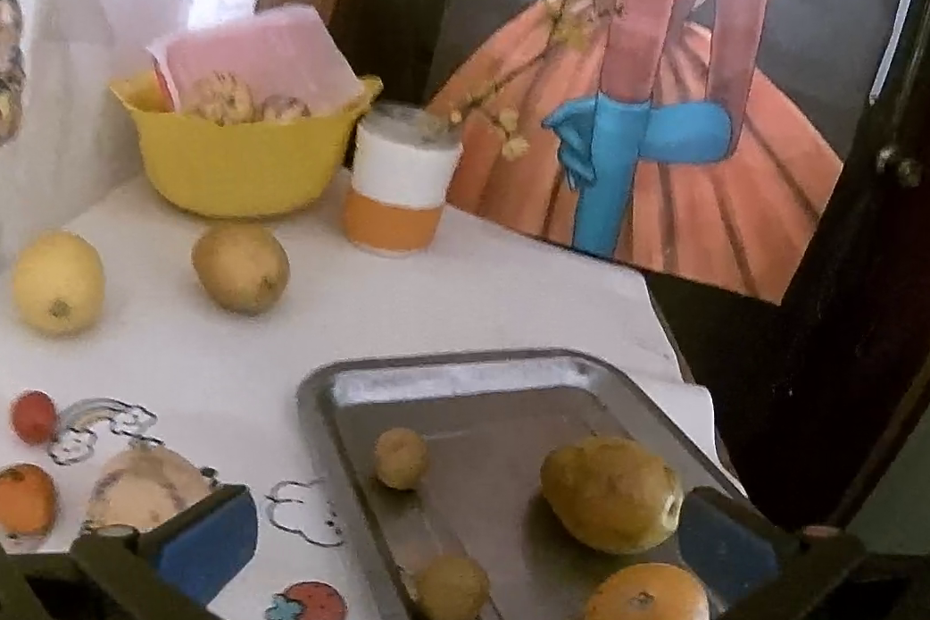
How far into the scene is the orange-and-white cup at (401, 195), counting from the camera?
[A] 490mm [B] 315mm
A
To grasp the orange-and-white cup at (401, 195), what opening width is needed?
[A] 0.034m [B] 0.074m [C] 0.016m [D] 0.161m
B
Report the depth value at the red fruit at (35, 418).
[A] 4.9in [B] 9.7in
B
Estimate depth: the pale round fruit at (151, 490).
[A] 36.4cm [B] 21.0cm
B
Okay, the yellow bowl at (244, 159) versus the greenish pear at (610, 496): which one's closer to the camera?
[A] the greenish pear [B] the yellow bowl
A
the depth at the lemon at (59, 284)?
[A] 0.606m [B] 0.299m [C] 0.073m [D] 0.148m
B
